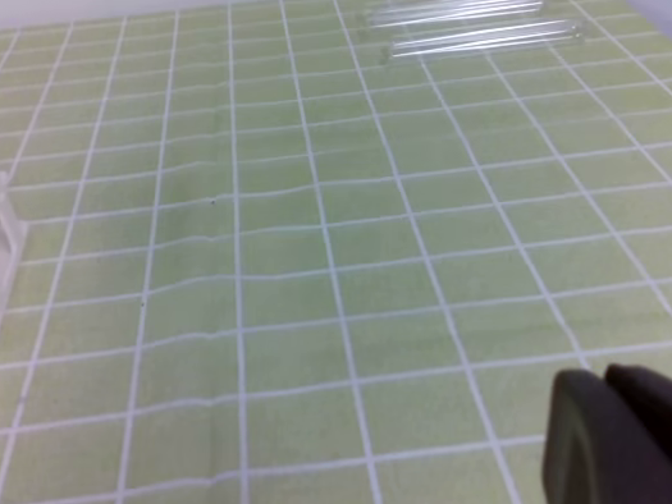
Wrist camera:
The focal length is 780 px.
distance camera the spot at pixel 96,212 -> 0.445 m.
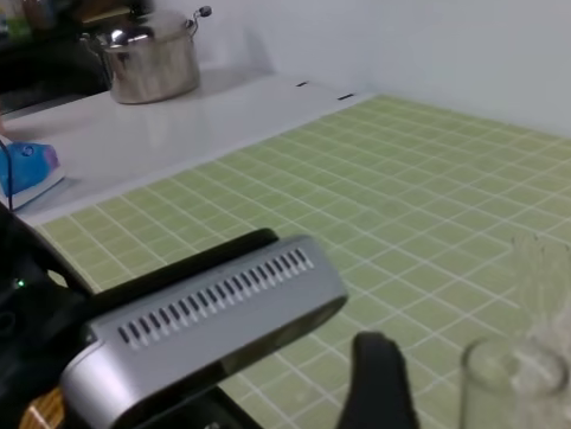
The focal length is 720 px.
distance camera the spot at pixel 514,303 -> 0.653 m.
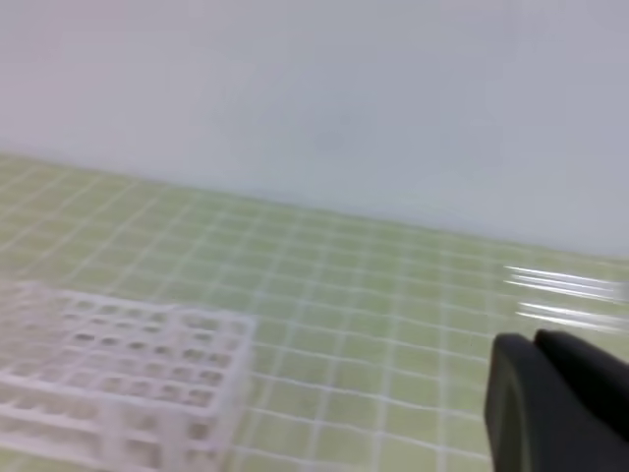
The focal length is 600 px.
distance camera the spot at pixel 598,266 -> 0.727 m.
